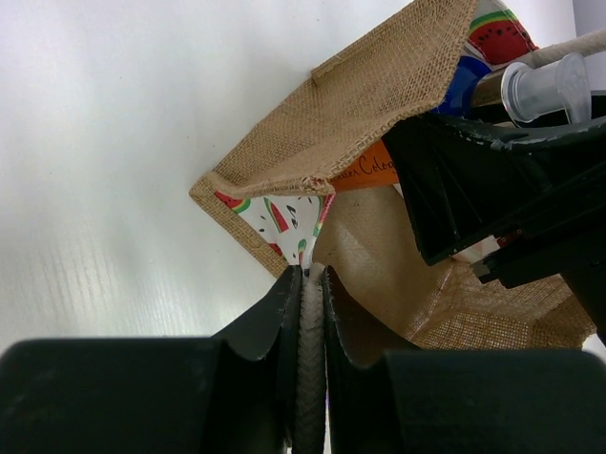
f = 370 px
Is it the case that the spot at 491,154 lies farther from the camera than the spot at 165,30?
no
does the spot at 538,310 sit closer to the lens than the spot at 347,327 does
no
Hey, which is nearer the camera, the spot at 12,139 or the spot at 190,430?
spot at 190,430
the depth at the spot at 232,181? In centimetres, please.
25.0
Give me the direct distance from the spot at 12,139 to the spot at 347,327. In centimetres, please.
22.3
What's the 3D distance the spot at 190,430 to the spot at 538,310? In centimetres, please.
25.2
